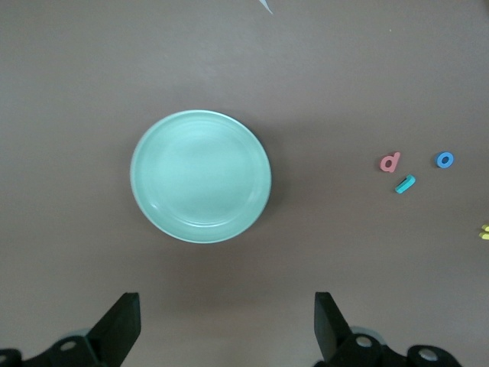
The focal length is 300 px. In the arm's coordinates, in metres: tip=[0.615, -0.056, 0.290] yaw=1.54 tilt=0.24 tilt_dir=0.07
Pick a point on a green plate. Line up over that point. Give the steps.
Green plate: at (201, 175)
Going straight down, the gripper lands at: (234, 165)
Gap right in the picture ≈ -0.050 m
Gap up in the picture ≈ -0.014 m
Picture right, in the arm's axes = (cos(yaw), sin(yaw)) = (cos(1.54), sin(1.54)) = (0.031, 1.000)
Picture up, in the arm's axes = (-sin(yaw), cos(yaw)) = (-1.000, 0.031)
Move = gap right * picture right + gap up * picture up = -0.050 * (0.031, 1.000) + (-0.014) * (-1.000, 0.031) = (0.012, -0.050) m
Target = tip + move = (0.615, -0.056) + (0.012, -0.050) = (0.627, -0.106) m
Distance to move = sqrt(0.012^2 + (-0.050)^2) = 0.051 m
Lined up to begin with (within 0.02 m)? 0.051 >= 0.02, so no
